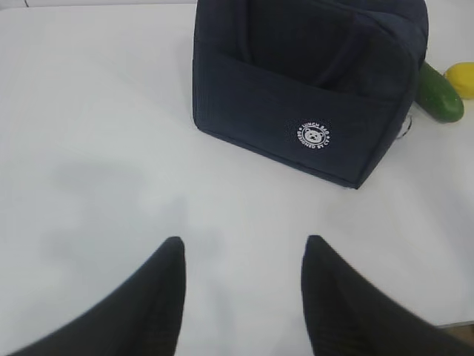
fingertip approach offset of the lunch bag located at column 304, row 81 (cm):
25.0
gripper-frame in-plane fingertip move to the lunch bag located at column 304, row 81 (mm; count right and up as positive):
60, 24
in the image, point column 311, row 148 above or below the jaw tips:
above
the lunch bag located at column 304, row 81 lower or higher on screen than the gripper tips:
higher
